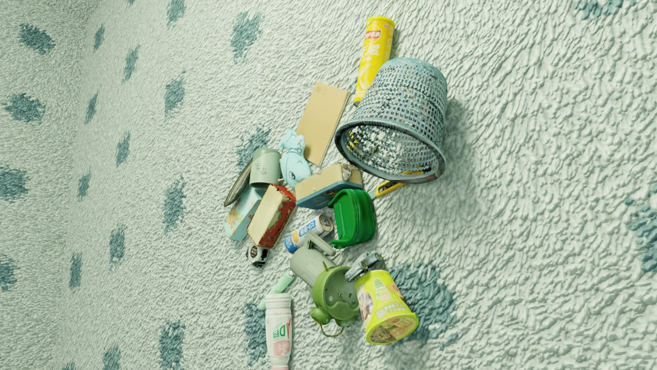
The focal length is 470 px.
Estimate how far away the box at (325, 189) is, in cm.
115.9
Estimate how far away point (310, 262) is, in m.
1.083
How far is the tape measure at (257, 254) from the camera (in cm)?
134.4
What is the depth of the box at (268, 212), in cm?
130.2
